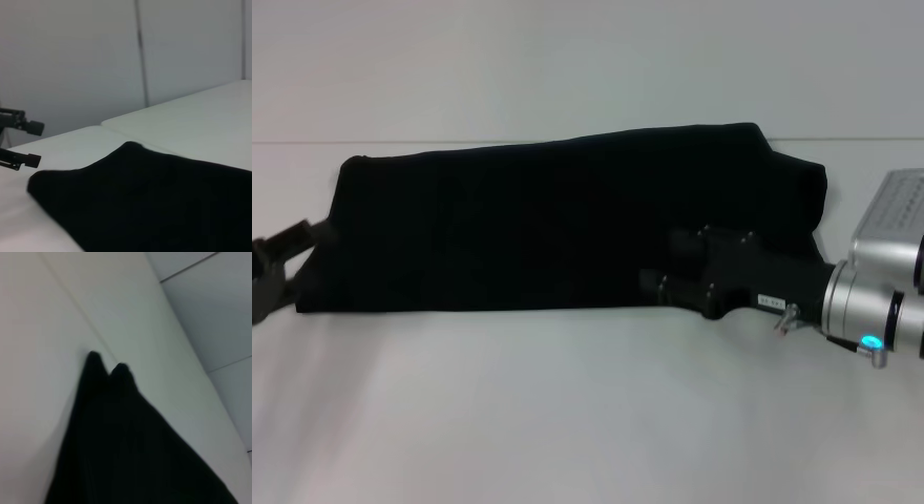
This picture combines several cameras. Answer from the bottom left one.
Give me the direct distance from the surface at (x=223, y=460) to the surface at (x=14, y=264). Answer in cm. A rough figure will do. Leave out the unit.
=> 65
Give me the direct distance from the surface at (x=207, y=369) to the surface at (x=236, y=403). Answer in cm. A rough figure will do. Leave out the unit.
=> 17
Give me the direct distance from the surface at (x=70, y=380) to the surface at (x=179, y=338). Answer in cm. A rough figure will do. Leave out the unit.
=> 61
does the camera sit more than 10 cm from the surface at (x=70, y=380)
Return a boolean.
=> true
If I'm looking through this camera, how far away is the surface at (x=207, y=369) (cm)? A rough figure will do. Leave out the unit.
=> 108
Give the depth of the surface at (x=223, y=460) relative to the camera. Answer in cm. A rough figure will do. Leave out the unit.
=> 76
